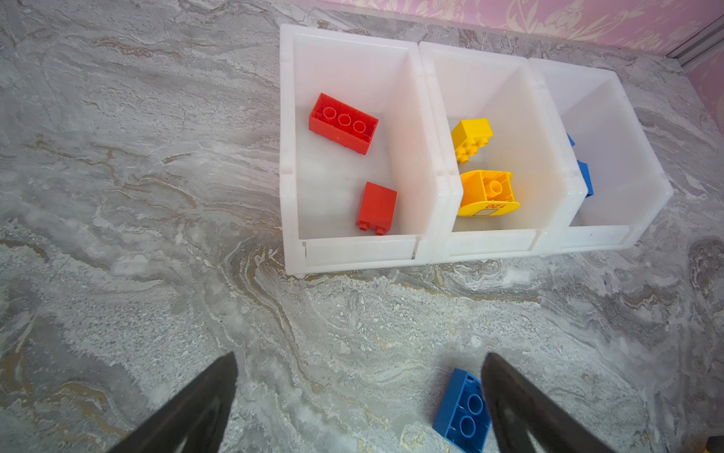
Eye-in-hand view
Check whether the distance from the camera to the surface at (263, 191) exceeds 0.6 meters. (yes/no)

No

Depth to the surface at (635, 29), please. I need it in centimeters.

About 46.2 centimeters

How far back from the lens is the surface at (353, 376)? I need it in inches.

About 8.2 inches

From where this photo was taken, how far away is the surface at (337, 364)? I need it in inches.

About 8.2 inches

